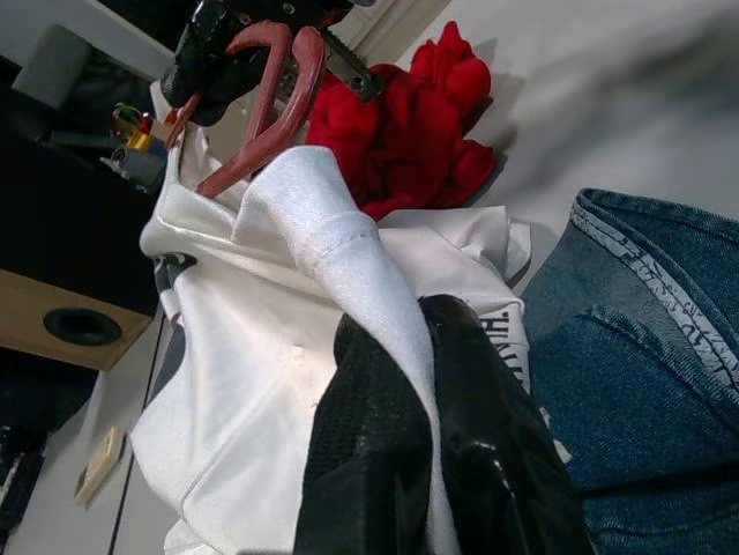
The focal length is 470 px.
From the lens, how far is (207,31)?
0.223 metres

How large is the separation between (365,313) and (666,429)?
12.3 cm

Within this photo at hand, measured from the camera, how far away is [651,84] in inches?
9.34

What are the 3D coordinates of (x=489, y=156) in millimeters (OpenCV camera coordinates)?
(75, -77, 298)

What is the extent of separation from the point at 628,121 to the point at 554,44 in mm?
104

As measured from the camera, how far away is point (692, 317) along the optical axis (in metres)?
0.169

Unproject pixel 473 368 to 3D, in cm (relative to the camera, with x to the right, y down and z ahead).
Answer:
(1.4, 1.2, 6.3)

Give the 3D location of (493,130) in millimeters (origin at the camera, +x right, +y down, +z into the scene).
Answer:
(83, -100, 317)

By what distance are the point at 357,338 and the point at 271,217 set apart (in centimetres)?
3.0

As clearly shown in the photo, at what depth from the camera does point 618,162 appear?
23.1cm

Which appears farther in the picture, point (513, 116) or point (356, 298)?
point (513, 116)

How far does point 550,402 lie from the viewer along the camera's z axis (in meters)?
0.168

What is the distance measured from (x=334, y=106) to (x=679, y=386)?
0.871 feet

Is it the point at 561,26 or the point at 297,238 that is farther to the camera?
the point at 561,26

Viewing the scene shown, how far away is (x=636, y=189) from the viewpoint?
217 millimetres

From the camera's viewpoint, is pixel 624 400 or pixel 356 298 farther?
pixel 624 400

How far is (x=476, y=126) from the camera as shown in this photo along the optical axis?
1.092ft

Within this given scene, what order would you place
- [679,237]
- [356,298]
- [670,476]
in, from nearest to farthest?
[356,298] < [670,476] < [679,237]

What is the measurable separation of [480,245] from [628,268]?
0.066 metres

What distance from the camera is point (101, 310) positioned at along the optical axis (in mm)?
757

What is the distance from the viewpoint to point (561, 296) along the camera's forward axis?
0.204 m

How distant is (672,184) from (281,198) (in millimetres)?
196

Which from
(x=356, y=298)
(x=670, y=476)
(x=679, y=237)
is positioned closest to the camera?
(x=356, y=298)
